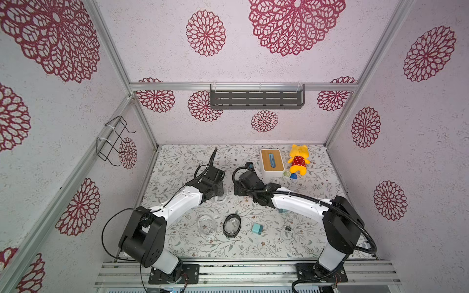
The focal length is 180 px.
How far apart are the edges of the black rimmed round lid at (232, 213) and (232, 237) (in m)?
0.110
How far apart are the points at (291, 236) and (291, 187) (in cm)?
28.2
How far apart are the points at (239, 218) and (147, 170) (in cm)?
68.5
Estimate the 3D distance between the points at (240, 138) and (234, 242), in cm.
67.9
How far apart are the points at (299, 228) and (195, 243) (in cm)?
49.9
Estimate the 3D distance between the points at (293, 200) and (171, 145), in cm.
94.5
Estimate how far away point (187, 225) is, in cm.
89.1
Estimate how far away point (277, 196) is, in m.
0.592
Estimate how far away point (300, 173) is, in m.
1.081
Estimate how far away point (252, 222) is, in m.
0.900
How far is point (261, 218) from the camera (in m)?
0.913
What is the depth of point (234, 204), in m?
0.959
